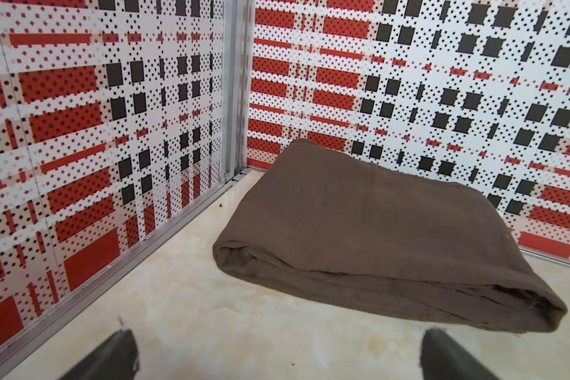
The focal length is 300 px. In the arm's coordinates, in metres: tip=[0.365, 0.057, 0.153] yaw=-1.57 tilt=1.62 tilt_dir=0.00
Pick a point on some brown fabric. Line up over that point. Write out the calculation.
Brown fabric: pixel (344, 232)
Going straight down, the gripper lands: below the picture
Offset right in the picture ≈ 0.089 m
Offset up in the picture ≈ 0.219 m
Picture right, in the arm's axes = (cos(yaw), sin(yaw)) = (cos(-1.57), sin(-1.57)) = (0.001, -1.000)
Picture up, in the arm's axes = (-sin(yaw), cos(yaw)) = (1.000, 0.001)
Move = offset right · picture right + offset up · picture up = 0.089 · (0.001, -1.000) + 0.219 · (1.000, 0.001) = (0.219, -0.089) m
Goal = tip + move = (0.365, 0.057) + (0.219, -0.089) = (0.584, -0.032) m
Length of the move = √(0.219² + (-0.089)²) = 0.236 m
Already lined up (within 0.02 m)? 0.236 ≥ 0.02, so no
